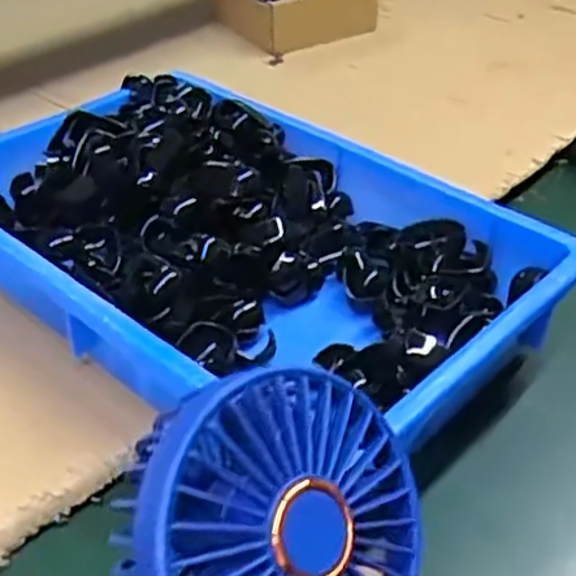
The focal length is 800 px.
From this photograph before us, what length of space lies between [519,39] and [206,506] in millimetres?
794

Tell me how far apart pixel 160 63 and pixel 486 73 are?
33.3 cm

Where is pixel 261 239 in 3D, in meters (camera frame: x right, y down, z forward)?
(-0.016, -0.030, 0.493)

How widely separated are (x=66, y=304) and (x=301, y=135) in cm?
23.2

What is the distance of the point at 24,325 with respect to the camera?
0.49 meters

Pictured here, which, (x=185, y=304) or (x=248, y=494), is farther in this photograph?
(x=185, y=304)

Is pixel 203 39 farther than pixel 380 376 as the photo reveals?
Yes

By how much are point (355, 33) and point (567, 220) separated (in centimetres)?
35.1

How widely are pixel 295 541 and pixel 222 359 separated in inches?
8.82

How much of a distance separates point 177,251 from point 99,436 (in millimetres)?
128

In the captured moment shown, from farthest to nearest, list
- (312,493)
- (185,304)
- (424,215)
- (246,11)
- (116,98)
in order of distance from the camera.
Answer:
(246,11), (116,98), (424,215), (185,304), (312,493)

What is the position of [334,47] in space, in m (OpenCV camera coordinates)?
(0.050, -0.258, 0.850)

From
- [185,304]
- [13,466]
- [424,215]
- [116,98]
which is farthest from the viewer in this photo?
[116,98]

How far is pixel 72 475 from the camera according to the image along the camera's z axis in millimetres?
400

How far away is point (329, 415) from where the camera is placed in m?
0.23

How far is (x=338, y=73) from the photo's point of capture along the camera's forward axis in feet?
2.72

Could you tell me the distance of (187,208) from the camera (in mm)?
513

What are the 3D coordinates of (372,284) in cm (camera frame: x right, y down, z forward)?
(5.2, -0.3, 49.7)

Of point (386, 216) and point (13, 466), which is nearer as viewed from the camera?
point (13, 466)

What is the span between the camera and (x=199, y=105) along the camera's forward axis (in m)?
0.58

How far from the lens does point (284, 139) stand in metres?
0.58

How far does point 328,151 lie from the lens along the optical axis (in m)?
0.56

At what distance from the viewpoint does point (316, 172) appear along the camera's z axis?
1.848 ft
